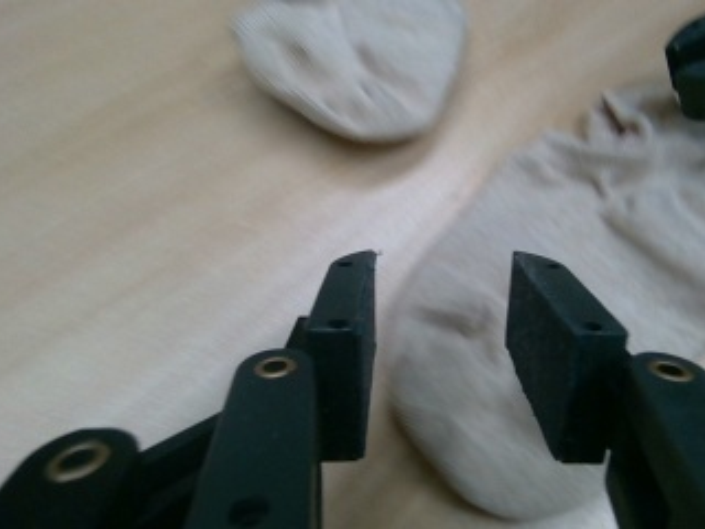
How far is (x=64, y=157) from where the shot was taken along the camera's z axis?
0.556ft

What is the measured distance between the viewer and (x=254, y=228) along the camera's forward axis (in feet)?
0.511

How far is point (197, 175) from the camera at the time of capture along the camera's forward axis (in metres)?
0.166

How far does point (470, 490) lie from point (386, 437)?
0.024 metres

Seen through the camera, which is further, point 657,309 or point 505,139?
point 505,139

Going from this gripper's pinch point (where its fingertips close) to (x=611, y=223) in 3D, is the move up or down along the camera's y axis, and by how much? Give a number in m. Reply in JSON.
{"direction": "up", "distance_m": 0.021}

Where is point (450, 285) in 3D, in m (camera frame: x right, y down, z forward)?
(0.030, 0.006, 0.145)

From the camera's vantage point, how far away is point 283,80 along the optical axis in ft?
0.536

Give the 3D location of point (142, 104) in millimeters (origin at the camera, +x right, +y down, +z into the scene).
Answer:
(-77, -59, 183)

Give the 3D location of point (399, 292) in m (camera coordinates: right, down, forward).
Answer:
(0.015, 0.008, 0.144)

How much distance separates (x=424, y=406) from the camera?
0.412 ft

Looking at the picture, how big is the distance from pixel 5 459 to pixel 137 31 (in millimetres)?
164

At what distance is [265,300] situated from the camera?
0.143m

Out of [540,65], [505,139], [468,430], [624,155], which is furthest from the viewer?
[540,65]

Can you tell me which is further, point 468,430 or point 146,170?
point 146,170

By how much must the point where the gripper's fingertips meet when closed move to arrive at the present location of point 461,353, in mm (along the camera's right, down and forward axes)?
(11, 18, 22)

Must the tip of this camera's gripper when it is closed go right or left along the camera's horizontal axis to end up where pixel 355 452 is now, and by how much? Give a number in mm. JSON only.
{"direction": "left", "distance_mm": 20}

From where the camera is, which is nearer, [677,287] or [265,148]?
[677,287]

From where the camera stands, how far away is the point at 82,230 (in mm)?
155

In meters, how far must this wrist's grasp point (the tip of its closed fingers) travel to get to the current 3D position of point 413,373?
0.030

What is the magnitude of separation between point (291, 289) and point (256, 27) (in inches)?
3.70

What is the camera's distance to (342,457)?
79 mm

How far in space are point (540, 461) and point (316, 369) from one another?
0.258 feet

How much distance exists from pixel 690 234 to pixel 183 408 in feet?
0.517

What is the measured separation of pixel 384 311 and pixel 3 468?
0.100 meters

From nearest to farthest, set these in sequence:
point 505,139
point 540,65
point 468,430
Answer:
point 468,430
point 505,139
point 540,65

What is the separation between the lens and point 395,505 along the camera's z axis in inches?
4.54
